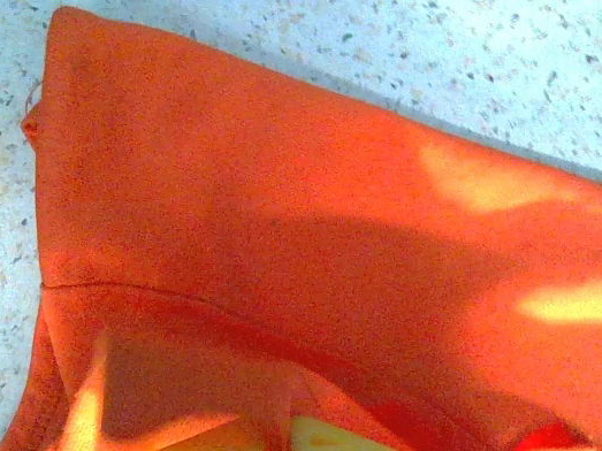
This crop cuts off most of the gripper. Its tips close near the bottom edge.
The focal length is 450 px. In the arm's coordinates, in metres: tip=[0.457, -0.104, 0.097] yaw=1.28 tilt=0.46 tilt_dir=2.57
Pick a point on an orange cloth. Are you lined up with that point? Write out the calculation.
Orange cloth: pixel (277, 247)
Where the gripper would land: (252, 364)
Error right in the image ~ 0.010 m
Error up in the image ~ 0.042 m
Image right, in the arm's axes = (cos(yaw), sin(yaw)) = (cos(1.28), sin(1.28)) = (0.287, 0.958)
Image up, in the arm's axes = (-sin(yaw), cos(yaw)) = (-0.958, 0.287)
Move = error right * image right + error up * image up = 0.010 * (0.287, 0.958) + 0.042 * (-0.958, 0.287) = (-0.037, 0.022) m
Goal = tip + move = (0.457, -0.104) + (-0.037, 0.022) = (0.420, -0.082) m
Length of the move = sqrt((-0.037)**2 + 0.022**2) = 0.043 m
Lined up (within 0.02 m)? 0.043 >= 0.02, so no
